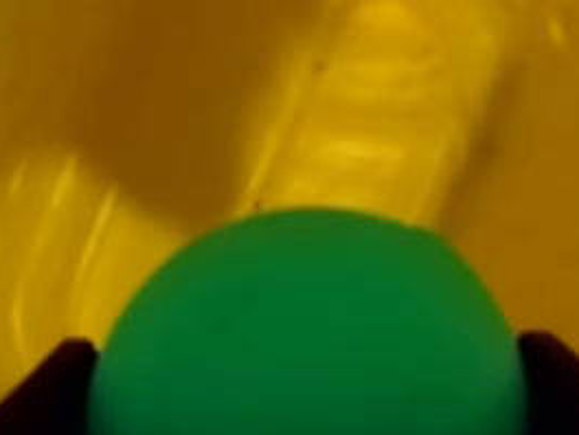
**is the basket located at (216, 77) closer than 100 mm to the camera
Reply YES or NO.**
NO

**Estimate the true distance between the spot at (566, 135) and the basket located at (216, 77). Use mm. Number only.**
105

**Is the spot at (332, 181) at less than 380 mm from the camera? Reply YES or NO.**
YES

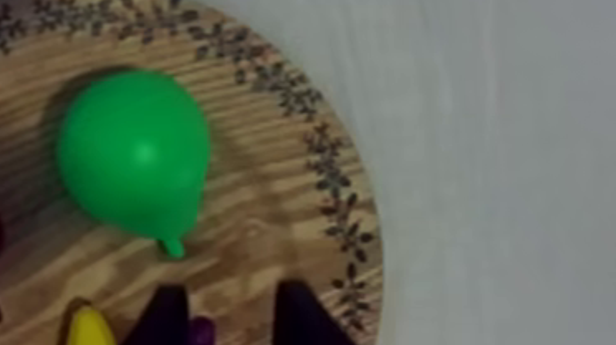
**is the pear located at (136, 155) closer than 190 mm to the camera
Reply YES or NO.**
NO

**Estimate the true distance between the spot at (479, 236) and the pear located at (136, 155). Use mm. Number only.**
252

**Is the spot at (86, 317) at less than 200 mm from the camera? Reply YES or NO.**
NO

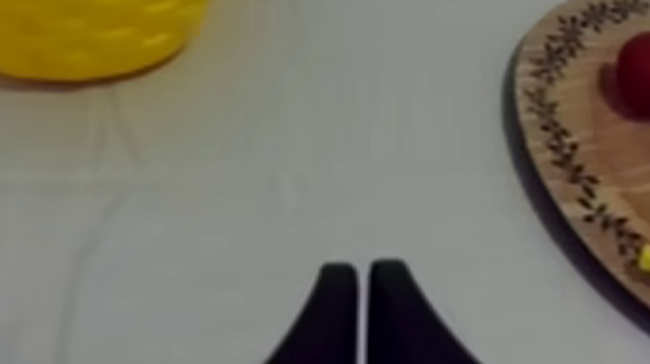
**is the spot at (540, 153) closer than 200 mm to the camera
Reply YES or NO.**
NO

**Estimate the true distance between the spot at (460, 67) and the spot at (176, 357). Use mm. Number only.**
258

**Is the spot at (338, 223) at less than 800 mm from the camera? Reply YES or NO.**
YES

